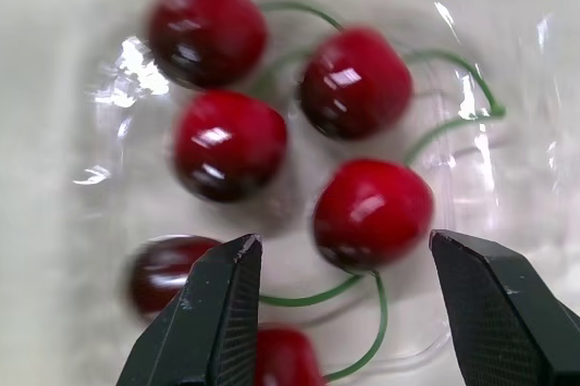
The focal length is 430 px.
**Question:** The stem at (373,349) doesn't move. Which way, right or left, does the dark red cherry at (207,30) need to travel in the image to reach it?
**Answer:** right

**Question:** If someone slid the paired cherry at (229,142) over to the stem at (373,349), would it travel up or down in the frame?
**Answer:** down

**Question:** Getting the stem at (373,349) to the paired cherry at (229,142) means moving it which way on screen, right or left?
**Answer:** left

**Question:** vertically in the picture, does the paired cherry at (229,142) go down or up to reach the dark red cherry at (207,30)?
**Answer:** up

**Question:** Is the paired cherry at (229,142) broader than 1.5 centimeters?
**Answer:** yes

